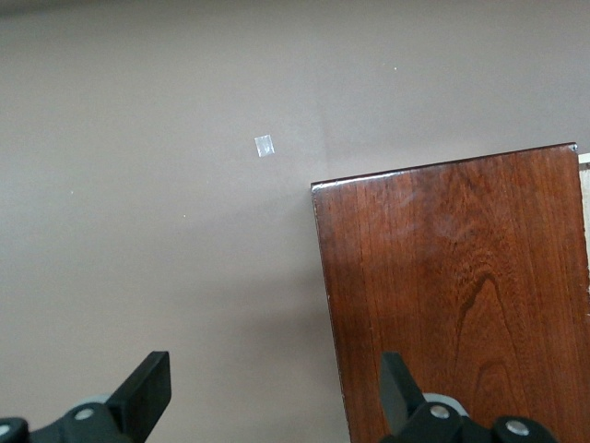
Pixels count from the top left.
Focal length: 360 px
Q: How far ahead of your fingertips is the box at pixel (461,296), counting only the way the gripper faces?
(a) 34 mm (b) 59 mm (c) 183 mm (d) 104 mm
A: c
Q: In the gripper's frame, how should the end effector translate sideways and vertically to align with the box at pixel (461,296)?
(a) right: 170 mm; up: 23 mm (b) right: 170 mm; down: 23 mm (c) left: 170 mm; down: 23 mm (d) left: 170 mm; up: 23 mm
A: b
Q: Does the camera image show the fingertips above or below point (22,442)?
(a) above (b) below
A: a
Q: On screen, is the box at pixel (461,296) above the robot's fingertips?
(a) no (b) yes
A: b
